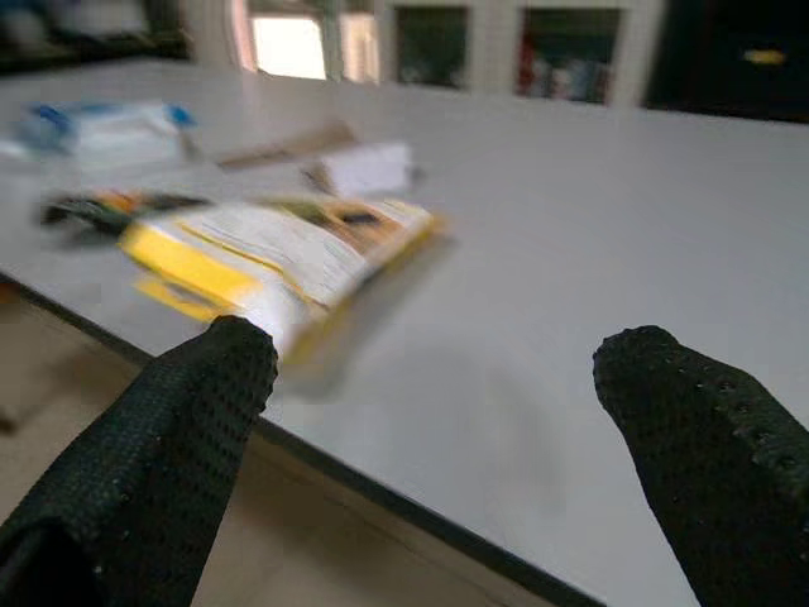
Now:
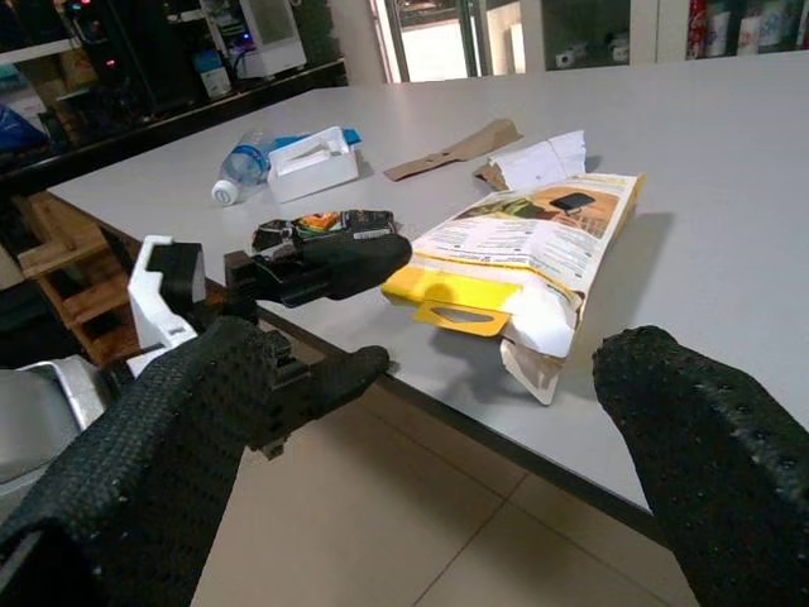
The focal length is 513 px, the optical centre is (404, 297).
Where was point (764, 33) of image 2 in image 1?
[572, 85]
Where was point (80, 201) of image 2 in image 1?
out of view
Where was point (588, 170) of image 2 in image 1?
[413, 185]
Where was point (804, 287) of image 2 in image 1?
[567, 304]
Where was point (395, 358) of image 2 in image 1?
hidden
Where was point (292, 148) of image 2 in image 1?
[106, 119]
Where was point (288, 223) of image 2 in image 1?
[90, 202]
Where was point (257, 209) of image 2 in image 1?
[53, 181]
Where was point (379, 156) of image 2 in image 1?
[210, 141]
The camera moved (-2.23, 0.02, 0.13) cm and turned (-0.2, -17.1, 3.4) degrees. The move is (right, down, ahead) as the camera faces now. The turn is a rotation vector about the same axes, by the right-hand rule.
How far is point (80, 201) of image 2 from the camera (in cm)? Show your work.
Match in image 1: out of view, so can't triangulate
Depth by eye ≈ 83.4 cm
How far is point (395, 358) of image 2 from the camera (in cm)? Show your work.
Match in image 1: hidden, so can't triangulate
Depth by eye ≈ 29.8 cm
